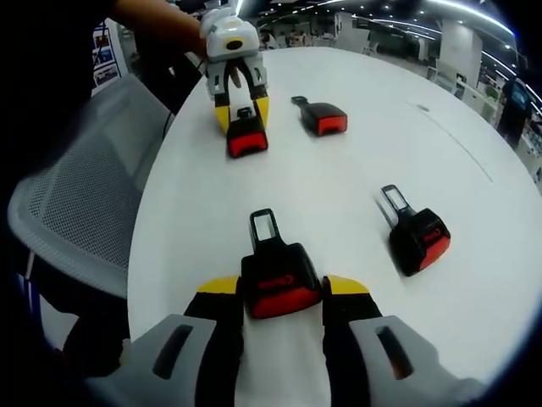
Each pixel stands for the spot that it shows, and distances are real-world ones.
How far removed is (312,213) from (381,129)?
0.202m

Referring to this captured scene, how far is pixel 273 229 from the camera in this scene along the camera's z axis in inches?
6.04

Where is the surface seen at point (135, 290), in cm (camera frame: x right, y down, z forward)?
(-14.4, 9.3, 12.3)

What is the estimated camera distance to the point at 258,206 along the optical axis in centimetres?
17.2

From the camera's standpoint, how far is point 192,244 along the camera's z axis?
0.153m

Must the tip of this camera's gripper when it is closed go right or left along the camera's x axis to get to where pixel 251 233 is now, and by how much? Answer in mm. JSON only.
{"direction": "left", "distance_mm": 27}

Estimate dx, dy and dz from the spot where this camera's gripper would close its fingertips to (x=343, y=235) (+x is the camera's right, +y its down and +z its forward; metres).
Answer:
(0.052, -0.032, 0.016)

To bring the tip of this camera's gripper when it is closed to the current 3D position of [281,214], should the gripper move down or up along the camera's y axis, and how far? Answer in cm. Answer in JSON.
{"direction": "up", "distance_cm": 4.8}

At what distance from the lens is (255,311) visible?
9.3 centimetres

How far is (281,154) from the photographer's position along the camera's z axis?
21.7cm

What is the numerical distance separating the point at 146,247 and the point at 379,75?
0.848 meters

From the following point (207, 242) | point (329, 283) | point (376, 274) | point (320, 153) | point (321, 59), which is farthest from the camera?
point (321, 59)

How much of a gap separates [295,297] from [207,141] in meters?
0.262

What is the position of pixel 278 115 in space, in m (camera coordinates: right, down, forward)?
(0.002, -0.147, 0.289)

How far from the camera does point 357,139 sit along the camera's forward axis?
0.733 ft

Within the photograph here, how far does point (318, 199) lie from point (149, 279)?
188 millimetres

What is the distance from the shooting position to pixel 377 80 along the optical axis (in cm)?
43.4

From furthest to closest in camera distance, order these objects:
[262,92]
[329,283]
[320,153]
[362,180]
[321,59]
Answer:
[321,59] → [262,92] → [320,153] → [362,180] → [329,283]

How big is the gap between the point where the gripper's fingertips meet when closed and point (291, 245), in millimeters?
29

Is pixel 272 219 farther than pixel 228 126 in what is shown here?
No

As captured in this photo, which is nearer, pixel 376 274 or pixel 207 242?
pixel 376 274

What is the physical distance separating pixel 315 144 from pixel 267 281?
18.2 cm

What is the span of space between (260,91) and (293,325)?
288mm

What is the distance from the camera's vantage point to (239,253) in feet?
0.469

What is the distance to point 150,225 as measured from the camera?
173 millimetres

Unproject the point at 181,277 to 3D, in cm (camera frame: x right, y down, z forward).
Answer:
(-8.5, 6.9, 13.2)

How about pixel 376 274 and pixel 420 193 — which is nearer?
pixel 376 274
